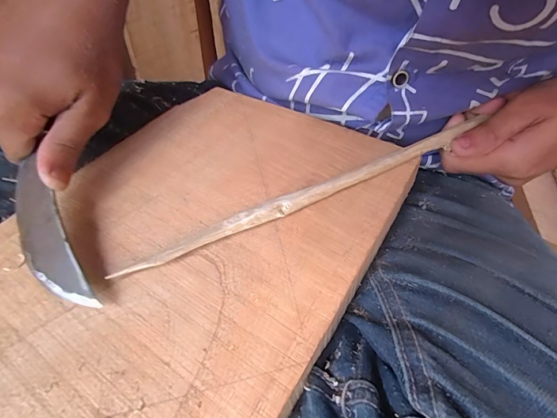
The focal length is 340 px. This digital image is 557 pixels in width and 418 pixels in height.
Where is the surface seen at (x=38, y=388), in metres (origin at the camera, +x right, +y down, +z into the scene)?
(-0.103, 0.077, 0.156)

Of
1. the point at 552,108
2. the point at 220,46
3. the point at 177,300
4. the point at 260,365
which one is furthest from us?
the point at 220,46

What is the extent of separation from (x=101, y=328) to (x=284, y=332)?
0.289 feet

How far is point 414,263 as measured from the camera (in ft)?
0.60

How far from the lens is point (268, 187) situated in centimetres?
22.0

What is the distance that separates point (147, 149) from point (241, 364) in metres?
0.17

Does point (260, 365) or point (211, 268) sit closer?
point (260, 365)

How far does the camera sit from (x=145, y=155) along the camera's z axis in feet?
0.83

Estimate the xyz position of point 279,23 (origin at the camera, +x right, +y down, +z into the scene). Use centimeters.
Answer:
(0.2, -14.7, 26.2)

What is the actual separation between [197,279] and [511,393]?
0.15 metres

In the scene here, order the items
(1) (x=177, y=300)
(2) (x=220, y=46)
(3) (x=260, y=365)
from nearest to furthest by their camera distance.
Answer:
(3) (x=260, y=365) < (1) (x=177, y=300) < (2) (x=220, y=46)

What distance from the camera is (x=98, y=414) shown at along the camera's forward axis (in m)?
0.15

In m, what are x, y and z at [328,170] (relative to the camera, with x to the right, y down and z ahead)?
(0.035, -0.026, 0.226)

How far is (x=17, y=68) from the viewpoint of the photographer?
0.19 metres

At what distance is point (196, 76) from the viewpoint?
598 mm

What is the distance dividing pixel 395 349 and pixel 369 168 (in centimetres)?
11.4

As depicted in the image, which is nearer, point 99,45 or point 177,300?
point 177,300

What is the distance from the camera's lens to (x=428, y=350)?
0.14m

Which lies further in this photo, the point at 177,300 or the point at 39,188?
the point at 39,188

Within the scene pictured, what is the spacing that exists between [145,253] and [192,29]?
1.553 feet

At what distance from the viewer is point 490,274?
0.550ft

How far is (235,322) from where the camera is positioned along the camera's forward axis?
0.17 metres

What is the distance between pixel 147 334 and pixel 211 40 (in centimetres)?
55.0
